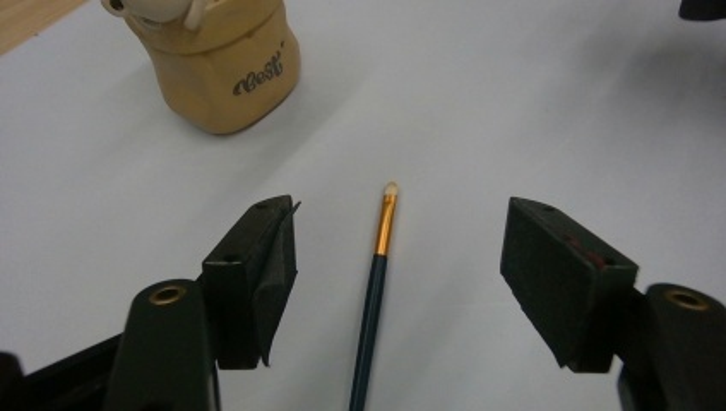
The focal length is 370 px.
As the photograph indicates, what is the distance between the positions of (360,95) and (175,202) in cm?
12.9

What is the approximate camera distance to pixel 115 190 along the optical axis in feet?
0.695

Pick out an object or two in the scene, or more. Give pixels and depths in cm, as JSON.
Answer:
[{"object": "thin paintbrush", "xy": [374, 290], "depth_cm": 18.1}]

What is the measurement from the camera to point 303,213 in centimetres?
20.5

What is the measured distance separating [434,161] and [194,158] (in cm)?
14.2

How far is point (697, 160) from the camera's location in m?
0.217

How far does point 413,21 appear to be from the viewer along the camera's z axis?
26.8 centimetres

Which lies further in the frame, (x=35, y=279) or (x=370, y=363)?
(x=35, y=279)

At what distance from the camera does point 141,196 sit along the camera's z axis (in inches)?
8.28

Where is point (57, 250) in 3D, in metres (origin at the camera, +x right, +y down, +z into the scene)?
(-0.163, 0.024, 0.197)

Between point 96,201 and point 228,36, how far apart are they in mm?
122

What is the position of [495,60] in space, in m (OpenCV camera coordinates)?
(0.090, -0.099, 0.251)

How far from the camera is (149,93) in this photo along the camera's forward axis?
24.4 cm

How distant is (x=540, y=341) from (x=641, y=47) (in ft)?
0.726

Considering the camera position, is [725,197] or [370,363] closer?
[370,363]

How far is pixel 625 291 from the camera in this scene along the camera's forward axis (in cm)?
6.8

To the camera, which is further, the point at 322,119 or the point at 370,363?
the point at 322,119

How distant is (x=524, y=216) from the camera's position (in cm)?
9.1
